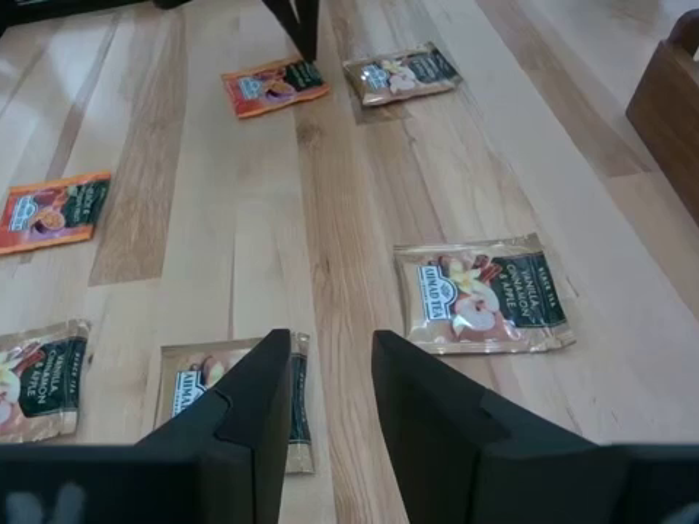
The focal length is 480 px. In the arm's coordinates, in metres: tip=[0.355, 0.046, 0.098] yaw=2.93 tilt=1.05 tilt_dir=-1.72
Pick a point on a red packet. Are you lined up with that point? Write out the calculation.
Red packet: at (283, 82)
Spot straight below the gripper: (345, 480)
Offset right in the picture ≈ -0.026 m
Offset up in the picture ≈ 0.304 m
Picture right, in the arm's axes = (cos(yaw), sin(yaw)) = (cos(2.93), sin(2.93)) = (-0.978, 0.210)
Picture up, in the arm's axes = (-sin(yaw), cos(yaw)) = (-0.210, -0.978)
Move = offset right × picture right + offset up × picture up = -0.026 × (-0.978, 0.210) + 0.304 × (-0.210, -0.978) = (-0.038, -0.303) m
Target = tip + move = (0.355, 0.046) + (-0.038, -0.303) = (0.317, -0.257) m
Length of the move = √((-0.038)² + (-0.303)²) = 0.305 m
Lined up (within 0.02 m)? 0.305 ≥ 0.02, so no
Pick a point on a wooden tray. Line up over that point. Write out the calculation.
Wooden tray: at (690, 101)
Spot straight below the gripper: (345, 480)
Offset right in the picture ≈ 0.198 m
Offset up in the picture ≈ 0.170 m
Picture right, in the arm's axes = (cos(yaw), sin(yaw)) = (cos(2.93), sin(2.93)) = (-0.978, 0.210)
Picture up, in the arm's axes = (-sin(yaw), cos(yaw)) = (-0.210, -0.978)
Move = offset right × picture right + offset up × picture up = 0.198 × (-0.978, 0.210) + 0.170 × (-0.210, -0.978) = (-0.229, -0.125) m
Target = tip + move = (0.355, 0.046) + (-0.229, -0.125) = (0.126, -0.079) m
Length of the move = √((-0.229)² + (-0.125)²) = 0.261 m
Already lined up (within 0.02 m)? 0.261 ≥ 0.02, so no
